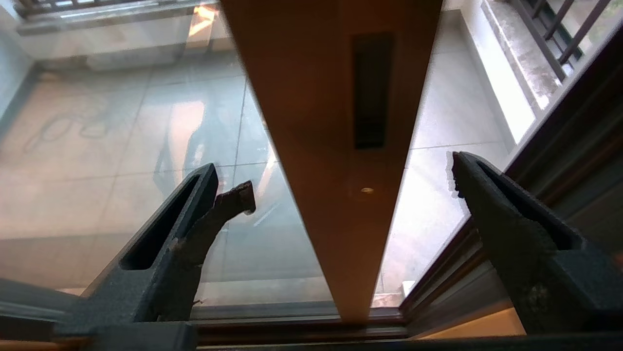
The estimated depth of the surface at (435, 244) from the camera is 50.3 in.
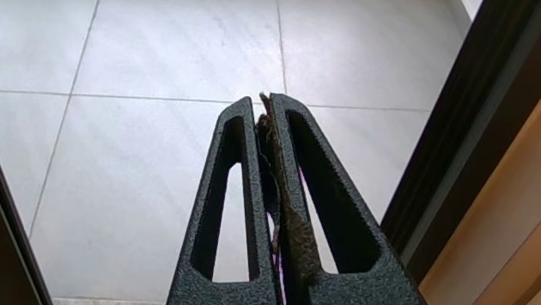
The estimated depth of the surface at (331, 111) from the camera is 66.4 in.
